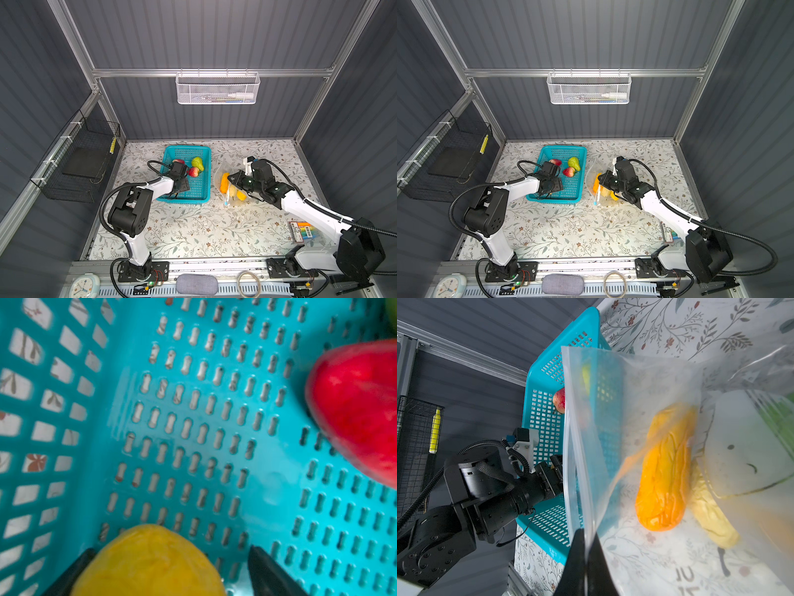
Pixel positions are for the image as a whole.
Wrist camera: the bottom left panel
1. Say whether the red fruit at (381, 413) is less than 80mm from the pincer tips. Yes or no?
No.
